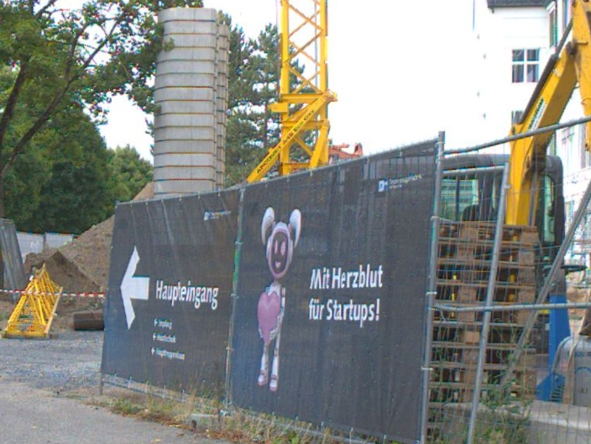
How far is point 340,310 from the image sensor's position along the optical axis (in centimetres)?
947

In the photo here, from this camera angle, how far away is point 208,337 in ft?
39.2

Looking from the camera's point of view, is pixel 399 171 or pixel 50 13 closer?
pixel 399 171

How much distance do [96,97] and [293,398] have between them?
20.8 metres

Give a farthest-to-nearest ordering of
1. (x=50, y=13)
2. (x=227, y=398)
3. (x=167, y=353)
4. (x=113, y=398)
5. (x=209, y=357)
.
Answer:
(x=50, y=13), (x=113, y=398), (x=167, y=353), (x=209, y=357), (x=227, y=398)

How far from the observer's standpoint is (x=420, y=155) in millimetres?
8505

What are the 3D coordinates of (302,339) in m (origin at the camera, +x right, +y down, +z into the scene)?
(0.05, 0.82, 9.97)

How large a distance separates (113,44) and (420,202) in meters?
23.1

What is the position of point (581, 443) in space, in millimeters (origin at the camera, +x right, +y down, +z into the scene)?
(1727, 1284, 8388)

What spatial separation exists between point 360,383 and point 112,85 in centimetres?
2431

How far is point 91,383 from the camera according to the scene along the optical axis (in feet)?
53.4

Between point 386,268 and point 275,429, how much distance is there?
2014 mm

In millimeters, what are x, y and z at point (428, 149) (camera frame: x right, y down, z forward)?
(804, -416, 8404)

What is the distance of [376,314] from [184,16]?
72.8 ft

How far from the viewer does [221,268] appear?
38.7ft

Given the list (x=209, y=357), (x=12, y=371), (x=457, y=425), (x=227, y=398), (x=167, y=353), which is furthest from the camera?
(x=12, y=371)

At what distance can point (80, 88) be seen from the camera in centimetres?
3018

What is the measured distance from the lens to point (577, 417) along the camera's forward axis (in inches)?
364

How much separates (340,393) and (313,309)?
2.66 feet

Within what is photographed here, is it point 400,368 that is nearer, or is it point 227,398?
point 400,368

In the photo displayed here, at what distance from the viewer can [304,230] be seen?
10.1 meters

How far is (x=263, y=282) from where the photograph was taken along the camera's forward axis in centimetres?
1083

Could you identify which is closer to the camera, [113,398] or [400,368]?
[400,368]
